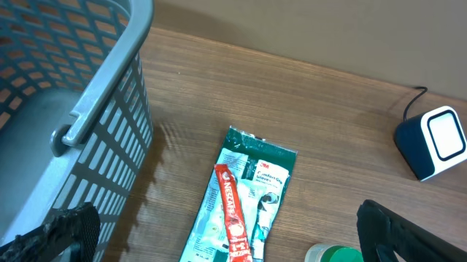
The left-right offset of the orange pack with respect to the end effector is 7 mm right.
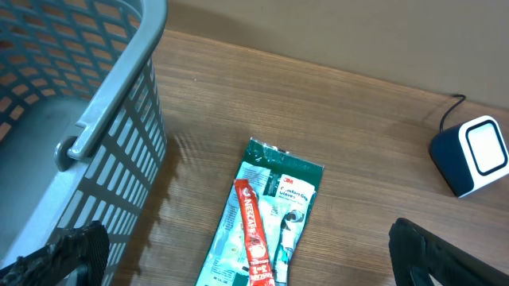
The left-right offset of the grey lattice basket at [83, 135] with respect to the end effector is 100 mm left.
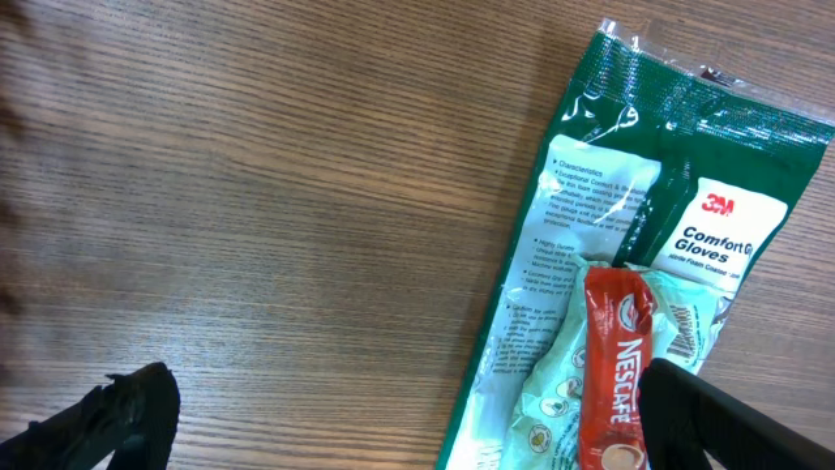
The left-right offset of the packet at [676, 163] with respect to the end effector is 114 mm right.
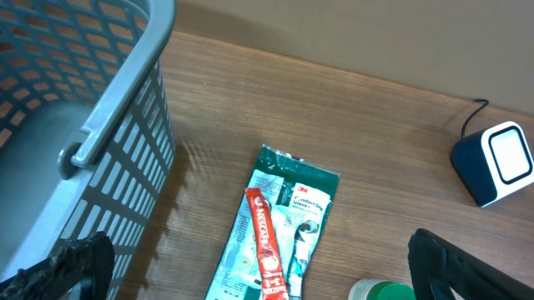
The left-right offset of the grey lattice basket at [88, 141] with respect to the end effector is 100 mm left.
